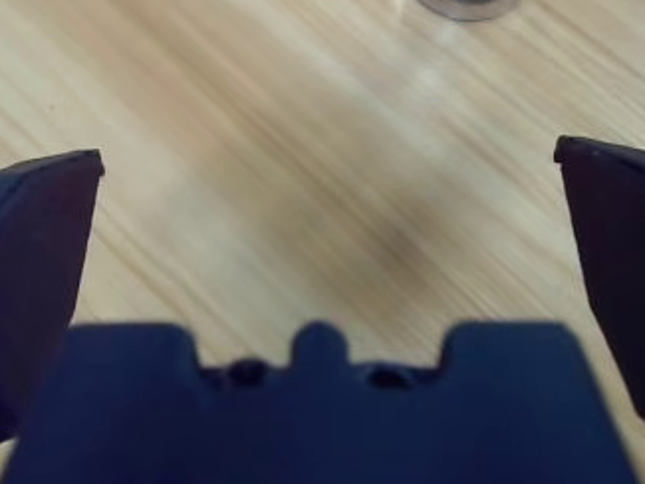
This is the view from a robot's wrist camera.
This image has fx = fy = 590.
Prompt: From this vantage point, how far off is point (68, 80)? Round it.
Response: 28 centimeters.

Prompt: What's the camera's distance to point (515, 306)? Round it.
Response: 26 centimeters.

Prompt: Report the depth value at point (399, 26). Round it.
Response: 29 centimeters.

